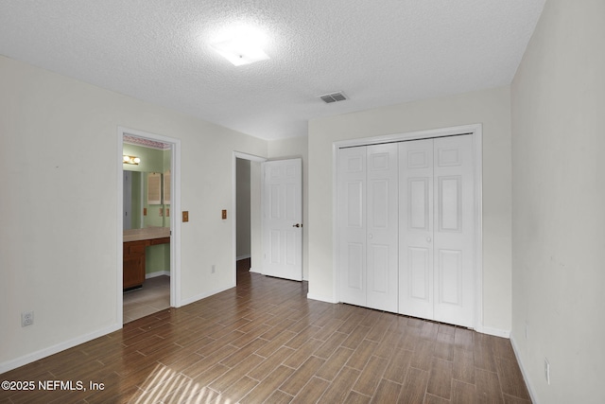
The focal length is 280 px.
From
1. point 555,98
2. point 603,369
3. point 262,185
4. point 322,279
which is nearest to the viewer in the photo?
point 603,369

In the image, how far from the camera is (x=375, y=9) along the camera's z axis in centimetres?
175

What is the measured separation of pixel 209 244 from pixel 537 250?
377cm

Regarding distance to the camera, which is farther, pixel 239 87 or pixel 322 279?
pixel 322 279

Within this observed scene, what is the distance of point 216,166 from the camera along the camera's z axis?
14.1 feet

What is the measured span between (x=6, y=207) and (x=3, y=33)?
4.36 feet

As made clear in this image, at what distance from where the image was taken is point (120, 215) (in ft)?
10.2

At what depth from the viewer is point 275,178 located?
516 cm

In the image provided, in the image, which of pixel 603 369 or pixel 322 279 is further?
pixel 322 279

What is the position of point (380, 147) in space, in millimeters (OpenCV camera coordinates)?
(996, -700, 3541)

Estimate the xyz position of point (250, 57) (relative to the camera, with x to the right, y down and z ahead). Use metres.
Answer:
(-0.40, -1.14, 2.18)

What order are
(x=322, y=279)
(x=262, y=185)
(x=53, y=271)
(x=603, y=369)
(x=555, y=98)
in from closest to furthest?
1. (x=603, y=369)
2. (x=555, y=98)
3. (x=53, y=271)
4. (x=322, y=279)
5. (x=262, y=185)

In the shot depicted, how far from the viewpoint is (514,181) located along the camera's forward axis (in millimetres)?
2627

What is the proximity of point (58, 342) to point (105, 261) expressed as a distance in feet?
2.60

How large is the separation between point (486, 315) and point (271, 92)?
3302 mm

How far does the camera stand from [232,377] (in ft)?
7.25

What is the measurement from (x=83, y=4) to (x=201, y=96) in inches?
58.3

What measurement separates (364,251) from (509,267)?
1.53m

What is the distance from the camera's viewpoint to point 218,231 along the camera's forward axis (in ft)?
14.2

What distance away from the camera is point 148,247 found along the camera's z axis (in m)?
5.13

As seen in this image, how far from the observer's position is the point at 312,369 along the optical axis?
2.31m

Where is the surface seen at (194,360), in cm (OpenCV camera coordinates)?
(-95, 140, 244)

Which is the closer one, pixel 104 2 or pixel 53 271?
pixel 104 2
